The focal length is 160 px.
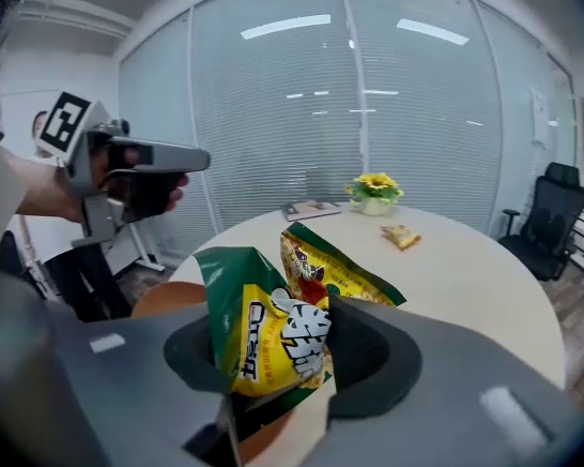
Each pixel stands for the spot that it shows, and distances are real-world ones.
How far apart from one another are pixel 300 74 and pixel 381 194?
0.790 m

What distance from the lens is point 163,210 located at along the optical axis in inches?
6.89

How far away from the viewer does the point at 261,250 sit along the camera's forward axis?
0.471 metres

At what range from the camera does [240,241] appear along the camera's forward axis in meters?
0.529

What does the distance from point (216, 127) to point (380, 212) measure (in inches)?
42.62

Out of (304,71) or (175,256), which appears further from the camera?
(175,256)

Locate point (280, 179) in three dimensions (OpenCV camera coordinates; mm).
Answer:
(-71, -334, 962)

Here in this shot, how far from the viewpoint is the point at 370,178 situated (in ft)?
1.881

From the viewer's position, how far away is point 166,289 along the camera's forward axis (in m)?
0.213

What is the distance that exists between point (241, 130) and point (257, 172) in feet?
0.955

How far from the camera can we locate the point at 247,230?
0.600 metres

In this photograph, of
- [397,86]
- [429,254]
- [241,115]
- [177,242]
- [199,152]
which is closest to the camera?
[199,152]

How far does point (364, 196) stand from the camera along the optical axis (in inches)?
23.58

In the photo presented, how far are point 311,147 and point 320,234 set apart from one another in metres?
0.583

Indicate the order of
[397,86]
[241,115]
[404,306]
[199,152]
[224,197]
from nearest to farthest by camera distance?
[199,152]
[404,306]
[397,86]
[241,115]
[224,197]

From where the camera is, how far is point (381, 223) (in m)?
0.547

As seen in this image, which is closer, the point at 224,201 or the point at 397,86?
the point at 397,86

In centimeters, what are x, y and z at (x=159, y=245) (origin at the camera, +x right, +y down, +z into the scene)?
(-145.6, 16.6, 151.3)

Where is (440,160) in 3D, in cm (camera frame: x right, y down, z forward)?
(87.2, -40.8, 68.5)

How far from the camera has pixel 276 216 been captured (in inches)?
27.85

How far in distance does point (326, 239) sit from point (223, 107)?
102.6 cm

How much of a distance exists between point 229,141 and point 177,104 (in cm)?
56.2

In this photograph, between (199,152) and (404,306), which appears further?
(404,306)
